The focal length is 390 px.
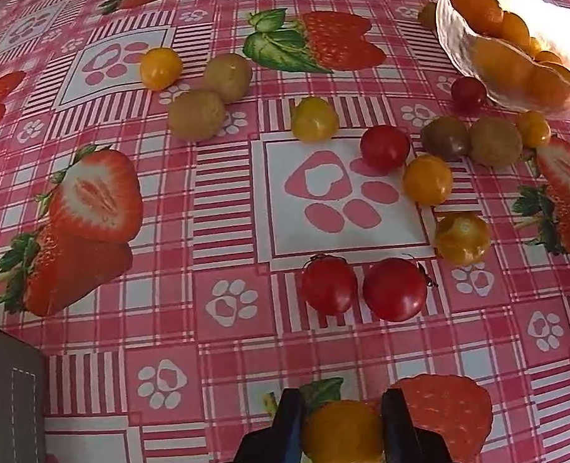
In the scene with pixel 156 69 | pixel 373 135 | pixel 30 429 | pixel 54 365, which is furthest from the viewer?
pixel 156 69

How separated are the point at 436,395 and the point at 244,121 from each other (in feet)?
0.495

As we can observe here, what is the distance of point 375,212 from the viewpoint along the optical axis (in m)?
0.161

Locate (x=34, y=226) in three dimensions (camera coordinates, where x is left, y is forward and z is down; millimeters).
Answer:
(124, 163, -8)

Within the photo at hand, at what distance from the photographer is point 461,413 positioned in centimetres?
11.9

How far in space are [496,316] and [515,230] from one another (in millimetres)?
46

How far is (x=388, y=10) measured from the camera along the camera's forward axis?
0.826ft

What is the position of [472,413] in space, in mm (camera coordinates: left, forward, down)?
(-68, 118, 66)

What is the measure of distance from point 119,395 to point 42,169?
0.131 metres

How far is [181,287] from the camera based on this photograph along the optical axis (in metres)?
0.145

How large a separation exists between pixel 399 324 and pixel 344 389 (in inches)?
1.27

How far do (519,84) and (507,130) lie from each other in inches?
1.38

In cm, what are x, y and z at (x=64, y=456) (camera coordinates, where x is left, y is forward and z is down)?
(8.9, 11.2, 7.9)

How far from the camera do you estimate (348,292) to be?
130mm

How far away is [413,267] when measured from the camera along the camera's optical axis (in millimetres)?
129

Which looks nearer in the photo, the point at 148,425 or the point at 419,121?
the point at 148,425

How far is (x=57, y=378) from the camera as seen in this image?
0.127m

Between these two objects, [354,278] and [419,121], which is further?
[419,121]

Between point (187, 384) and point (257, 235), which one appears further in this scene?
point (257, 235)

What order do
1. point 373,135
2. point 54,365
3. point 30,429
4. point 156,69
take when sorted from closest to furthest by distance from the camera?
point 30,429 → point 54,365 → point 373,135 → point 156,69

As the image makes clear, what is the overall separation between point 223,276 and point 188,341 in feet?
0.092

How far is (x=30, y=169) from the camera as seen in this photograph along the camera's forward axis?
0.595 feet

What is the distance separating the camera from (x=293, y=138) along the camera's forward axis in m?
0.182
